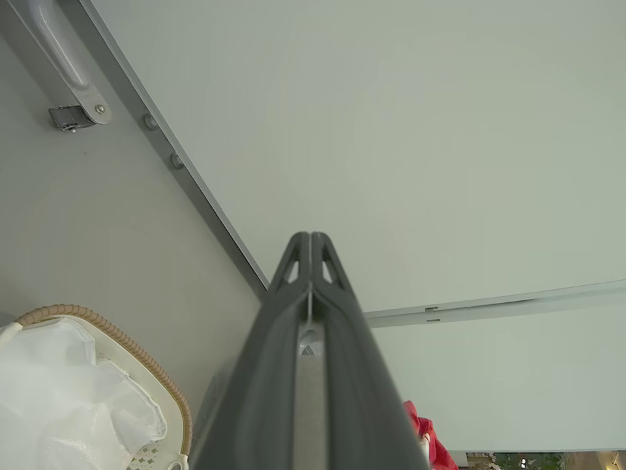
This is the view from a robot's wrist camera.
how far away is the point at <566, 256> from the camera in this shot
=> 0.681 m
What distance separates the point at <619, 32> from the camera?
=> 0.422 m
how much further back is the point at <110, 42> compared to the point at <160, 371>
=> 0.125 m
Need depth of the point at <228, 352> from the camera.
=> 0.766 m
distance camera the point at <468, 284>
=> 0.773 m
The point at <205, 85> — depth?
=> 0.559 m
